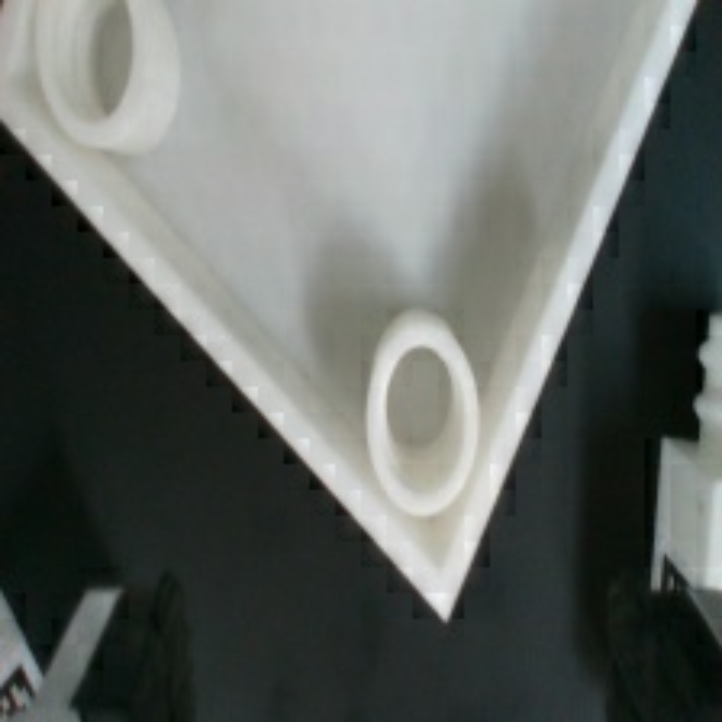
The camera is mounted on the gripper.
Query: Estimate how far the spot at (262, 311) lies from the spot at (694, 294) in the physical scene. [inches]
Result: 5.7
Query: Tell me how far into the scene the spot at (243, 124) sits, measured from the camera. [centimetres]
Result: 17.0
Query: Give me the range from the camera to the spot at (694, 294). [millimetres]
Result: 170
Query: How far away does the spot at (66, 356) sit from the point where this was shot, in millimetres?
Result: 181
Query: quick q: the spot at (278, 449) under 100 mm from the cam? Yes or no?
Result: No.
